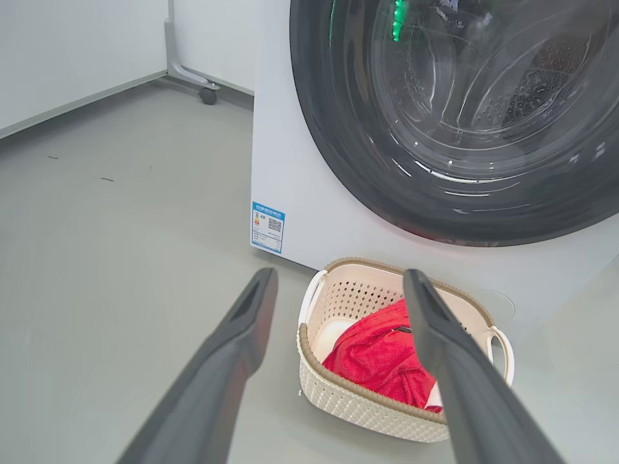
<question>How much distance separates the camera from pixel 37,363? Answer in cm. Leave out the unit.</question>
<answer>42.2</answer>
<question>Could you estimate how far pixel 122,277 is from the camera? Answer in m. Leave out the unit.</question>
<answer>0.540</answer>
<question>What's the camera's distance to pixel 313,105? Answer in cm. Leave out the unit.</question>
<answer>41.7</answer>
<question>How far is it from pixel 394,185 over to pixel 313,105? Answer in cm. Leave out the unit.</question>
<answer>15.5</answer>
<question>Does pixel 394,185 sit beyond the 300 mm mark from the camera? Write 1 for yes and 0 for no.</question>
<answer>1</answer>
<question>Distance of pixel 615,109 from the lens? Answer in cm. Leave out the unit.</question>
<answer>30.8</answer>
